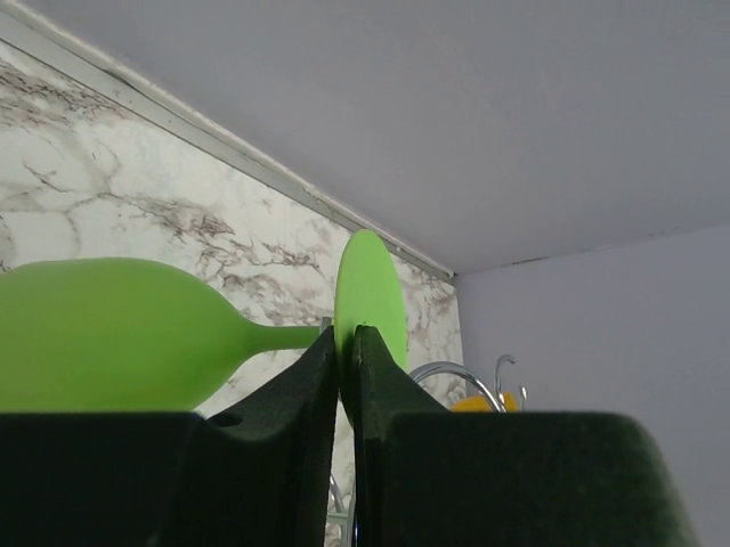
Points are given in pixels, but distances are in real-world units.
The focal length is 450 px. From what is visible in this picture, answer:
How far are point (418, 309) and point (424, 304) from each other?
36mm

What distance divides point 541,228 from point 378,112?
0.46m

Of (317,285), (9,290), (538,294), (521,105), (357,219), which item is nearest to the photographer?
(9,290)

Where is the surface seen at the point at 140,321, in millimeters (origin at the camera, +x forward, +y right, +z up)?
(158, -81, -15)

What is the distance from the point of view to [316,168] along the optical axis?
563 mm

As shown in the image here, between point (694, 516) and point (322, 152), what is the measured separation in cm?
86.5

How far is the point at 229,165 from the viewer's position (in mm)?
464

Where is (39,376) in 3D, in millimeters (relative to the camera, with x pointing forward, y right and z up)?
(149, -111, -33)

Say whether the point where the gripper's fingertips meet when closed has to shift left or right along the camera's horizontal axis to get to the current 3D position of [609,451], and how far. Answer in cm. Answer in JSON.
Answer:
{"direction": "right", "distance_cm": 2.4}

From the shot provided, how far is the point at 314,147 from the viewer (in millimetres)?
517

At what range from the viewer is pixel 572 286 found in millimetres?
940

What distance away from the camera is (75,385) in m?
0.15

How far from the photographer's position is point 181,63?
381 mm

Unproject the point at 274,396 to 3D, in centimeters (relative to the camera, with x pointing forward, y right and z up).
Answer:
(8.6, -1.8, -2.2)

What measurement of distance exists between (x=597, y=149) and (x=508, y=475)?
0.61 metres

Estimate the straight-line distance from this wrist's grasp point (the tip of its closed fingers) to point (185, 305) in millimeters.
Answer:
65

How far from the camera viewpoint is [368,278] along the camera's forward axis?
0.17 meters

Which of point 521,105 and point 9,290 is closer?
point 9,290

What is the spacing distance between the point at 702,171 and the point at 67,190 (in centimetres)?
74.9

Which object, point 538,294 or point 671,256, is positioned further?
point 538,294

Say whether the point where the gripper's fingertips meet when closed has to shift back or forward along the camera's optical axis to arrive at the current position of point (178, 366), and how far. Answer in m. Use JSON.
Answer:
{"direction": "forward", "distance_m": 0.019}

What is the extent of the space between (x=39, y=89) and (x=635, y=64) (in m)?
0.49

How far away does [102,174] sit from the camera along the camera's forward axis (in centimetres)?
33.9

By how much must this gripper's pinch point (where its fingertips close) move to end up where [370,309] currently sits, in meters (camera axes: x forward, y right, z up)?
(0.015, 0.008, 0.008)

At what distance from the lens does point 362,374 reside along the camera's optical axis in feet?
0.33

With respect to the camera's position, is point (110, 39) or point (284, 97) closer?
point (110, 39)

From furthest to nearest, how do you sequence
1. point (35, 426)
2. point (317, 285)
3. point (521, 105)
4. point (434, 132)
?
point (317, 285) → point (434, 132) → point (521, 105) → point (35, 426)
